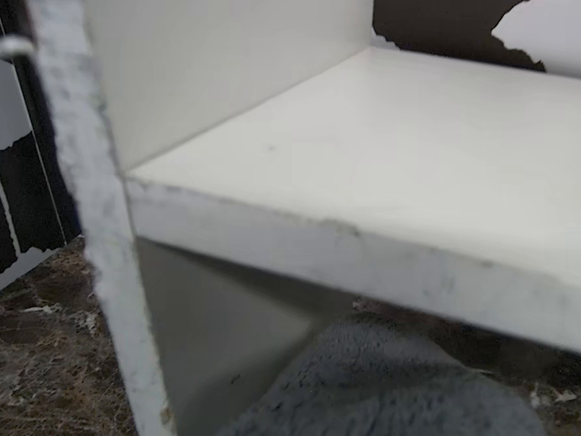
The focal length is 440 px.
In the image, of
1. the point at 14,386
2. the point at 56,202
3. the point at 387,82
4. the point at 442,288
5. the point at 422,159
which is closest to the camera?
the point at 442,288

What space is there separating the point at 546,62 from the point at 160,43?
361 mm

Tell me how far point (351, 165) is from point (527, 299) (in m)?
0.038

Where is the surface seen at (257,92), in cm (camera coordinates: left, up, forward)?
(0.6, 2.6, 10.5)

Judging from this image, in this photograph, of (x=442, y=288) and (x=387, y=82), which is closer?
(x=442, y=288)

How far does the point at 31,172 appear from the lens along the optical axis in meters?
0.535

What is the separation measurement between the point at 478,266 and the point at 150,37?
0.197ft

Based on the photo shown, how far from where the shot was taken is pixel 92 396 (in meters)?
0.366

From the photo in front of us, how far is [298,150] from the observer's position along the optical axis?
85 millimetres

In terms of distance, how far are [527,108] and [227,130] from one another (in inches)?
3.37

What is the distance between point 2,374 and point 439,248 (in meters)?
0.420

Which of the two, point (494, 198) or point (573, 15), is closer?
point (494, 198)

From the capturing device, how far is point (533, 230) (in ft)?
0.205

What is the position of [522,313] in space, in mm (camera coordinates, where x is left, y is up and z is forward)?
(-33, -13, 57)

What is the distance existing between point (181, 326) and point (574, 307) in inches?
2.89

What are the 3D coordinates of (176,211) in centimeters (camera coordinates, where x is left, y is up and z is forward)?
(1.7, 0.1, 7.6)

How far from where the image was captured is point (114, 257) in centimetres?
8.4

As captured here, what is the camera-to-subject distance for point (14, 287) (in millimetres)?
481

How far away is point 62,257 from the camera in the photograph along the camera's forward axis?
20.65 inches

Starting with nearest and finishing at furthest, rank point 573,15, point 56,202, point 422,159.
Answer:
point 422,159, point 573,15, point 56,202

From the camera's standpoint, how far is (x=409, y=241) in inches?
2.43

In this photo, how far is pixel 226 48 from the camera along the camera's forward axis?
93 millimetres

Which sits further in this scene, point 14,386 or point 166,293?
point 14,386
